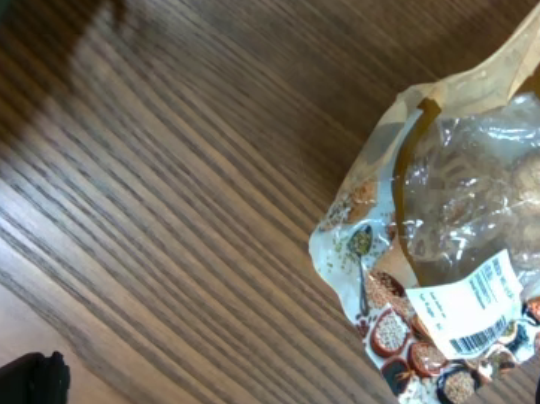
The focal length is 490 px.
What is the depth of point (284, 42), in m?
0.177
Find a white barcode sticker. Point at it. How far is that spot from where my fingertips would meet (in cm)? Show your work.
Where the fingertips would meet: pixel (294, 379), depth: about 9.5 cm
White barcode sticker: pixel (467, 309), depth: about 17.7 cm
Ahead = object depth - fingertip depth = 17.7 - 9.5 = 8.2 cm
Right of the fingertips: about 6.2 cm
Down from the fingertips: about 0.3 cm
Distance = sqrt(ahead^2 + right^2 + down^2) = sqrt(8.2^2 + 6.2^2 + 0.3^2) = 10.3 cm
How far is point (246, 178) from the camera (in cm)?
19.0
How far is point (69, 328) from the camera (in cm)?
20.5
